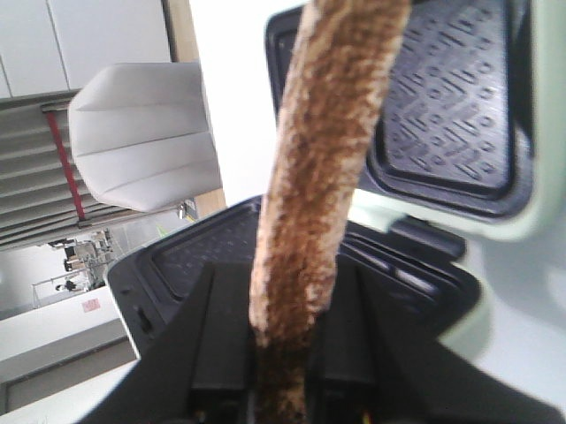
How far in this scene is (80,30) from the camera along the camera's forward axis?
2783 mm

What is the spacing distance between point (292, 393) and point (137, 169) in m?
1.523

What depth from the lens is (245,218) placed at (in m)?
0.384

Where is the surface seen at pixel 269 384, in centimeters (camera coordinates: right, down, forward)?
(-0.3, 4.1, 9.3)

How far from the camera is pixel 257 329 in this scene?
0.294 feet

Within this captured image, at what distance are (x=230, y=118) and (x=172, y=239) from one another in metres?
0.320

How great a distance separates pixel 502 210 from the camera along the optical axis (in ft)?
0.749

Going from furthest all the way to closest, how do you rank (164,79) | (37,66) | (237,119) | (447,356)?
1. (37,66)
2. (164,79)
3. (237,119)
4. (447,356)

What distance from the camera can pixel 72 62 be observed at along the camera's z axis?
282.2 cm

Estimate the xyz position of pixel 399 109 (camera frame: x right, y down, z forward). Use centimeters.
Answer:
(7.4, -5.3, 27.7)

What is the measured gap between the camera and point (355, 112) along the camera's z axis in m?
0.078

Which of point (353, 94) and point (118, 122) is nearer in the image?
point (353, 94)

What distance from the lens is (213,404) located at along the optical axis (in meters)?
0.074

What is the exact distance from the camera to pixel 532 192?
216 millimetres

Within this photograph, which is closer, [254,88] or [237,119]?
[254,88]

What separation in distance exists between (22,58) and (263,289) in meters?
3.154

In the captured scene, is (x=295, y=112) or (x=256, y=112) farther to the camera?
(x=256, y=112)

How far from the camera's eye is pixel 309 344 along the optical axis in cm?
9.1

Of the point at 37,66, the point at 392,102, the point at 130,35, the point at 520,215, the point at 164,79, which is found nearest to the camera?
the point at 520,215

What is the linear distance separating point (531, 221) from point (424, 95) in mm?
90

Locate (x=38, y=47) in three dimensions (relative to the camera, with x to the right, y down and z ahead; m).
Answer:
(-1.514, -0.897, 2.701)

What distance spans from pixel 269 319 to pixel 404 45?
0.219m

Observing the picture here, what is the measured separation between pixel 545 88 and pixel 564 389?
0.662ft
